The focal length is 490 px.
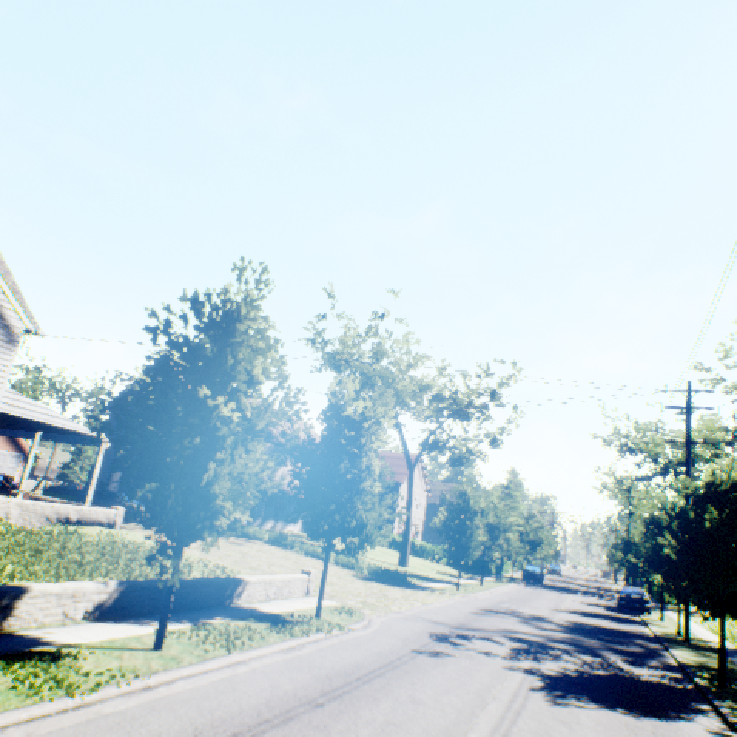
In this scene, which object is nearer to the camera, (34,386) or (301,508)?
(301,508)

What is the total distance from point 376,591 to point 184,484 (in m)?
16.5

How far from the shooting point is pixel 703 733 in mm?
9039

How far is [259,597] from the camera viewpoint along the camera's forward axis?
49.4 feet

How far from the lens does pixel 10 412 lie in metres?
18.8

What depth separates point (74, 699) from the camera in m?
6.05

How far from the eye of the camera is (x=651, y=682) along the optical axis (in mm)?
12762

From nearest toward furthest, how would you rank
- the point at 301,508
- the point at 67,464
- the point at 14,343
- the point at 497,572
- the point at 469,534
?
the point at 301,508 < the point at 14,343 < the point at 469,534 < the point at 497,572 < the point at 67,464

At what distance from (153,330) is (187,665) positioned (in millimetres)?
5953

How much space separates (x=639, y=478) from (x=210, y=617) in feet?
192

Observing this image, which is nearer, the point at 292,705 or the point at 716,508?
the point at 292,705

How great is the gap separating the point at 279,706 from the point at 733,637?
30.7 m

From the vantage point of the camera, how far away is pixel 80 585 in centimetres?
978

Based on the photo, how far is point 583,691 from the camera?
10.7 m

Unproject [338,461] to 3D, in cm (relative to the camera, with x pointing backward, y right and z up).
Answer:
(-1410, -88, -279)

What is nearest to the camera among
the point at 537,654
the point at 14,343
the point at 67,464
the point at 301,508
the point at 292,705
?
the point at 292,705

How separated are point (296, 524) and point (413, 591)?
20.8m

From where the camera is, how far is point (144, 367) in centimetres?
1045

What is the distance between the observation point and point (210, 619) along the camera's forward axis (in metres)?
11.6

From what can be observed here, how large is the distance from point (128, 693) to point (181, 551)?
2.31 m

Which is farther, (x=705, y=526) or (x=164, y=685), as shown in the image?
(x=705, y=526)

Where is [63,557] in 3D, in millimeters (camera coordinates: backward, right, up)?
(-15689, -10120, -6344)

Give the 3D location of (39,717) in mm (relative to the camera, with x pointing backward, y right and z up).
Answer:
(-5622, -4055, -4319)
